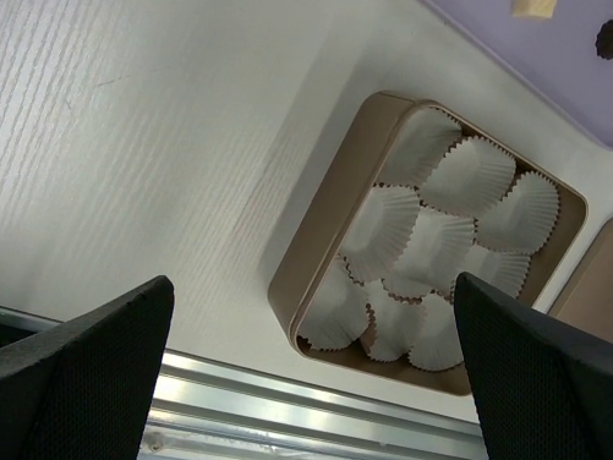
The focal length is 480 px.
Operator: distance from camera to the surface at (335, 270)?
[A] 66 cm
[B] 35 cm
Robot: B
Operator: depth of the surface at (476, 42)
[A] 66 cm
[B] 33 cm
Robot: B
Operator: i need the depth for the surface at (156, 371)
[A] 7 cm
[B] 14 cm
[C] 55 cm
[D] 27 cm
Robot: B
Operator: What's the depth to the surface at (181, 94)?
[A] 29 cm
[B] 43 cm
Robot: A
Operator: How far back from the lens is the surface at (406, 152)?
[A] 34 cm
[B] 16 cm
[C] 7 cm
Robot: A
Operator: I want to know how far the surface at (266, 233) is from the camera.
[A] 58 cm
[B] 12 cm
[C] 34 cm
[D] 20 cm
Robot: C
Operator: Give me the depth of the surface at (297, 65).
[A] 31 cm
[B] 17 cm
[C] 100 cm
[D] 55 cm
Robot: A
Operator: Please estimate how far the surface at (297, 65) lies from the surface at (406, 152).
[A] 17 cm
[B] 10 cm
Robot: B
